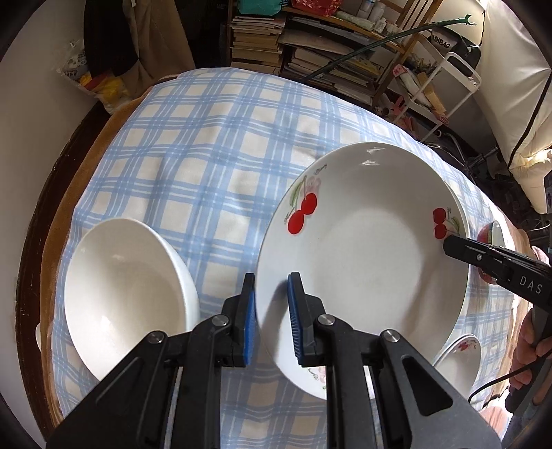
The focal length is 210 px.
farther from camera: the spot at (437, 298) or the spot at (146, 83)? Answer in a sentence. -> My answer is the spot at (146, 83).
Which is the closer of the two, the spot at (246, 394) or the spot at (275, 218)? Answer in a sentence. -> The spot at (275, 218) is nearer.
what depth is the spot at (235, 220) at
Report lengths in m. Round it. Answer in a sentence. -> The depth is 0.19 metres.
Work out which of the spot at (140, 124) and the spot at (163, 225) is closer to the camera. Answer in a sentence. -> The spot at (163, 225) is the nearer one.
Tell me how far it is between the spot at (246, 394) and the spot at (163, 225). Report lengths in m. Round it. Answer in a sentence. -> I get 0.18 metres.
